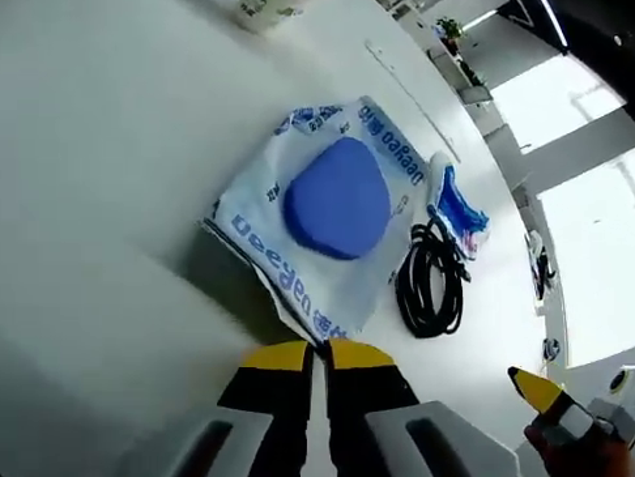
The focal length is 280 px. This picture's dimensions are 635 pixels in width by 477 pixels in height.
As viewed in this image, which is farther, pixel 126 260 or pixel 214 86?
pixel 214 86

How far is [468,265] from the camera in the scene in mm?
339

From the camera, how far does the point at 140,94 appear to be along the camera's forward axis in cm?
11.2

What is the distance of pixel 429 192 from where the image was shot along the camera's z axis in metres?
0.298

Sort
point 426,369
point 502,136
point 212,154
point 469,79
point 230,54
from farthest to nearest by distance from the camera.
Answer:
point 469,79 → point 502,136 → point 426,369 → point 230,54 → point 212,154

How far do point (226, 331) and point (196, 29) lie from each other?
205mm

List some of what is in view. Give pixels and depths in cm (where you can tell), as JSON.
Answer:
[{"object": "white table", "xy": [50, 169]}, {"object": "coiled black cable", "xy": [430, 280]}, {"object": "white plastic packet", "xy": [256, 197], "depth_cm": 13.7}, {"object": "small blue-and-white pack", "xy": [457, 208], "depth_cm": 31.8}]

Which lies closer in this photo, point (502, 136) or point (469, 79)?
point (502, 136)

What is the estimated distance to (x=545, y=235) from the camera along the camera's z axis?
193.7 centimetres

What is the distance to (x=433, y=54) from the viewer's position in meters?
3.009

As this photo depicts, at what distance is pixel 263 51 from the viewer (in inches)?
7.40

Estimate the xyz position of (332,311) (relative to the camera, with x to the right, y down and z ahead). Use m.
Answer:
(0.008, 0.041, 0.150)

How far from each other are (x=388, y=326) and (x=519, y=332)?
0.578 metres

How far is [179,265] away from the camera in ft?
0.364

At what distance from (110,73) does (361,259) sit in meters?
0.195

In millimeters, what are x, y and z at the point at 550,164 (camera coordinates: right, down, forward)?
(2527, -746, 2101)

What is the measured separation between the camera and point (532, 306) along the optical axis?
0.799 metres

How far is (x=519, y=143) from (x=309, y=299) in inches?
144.96
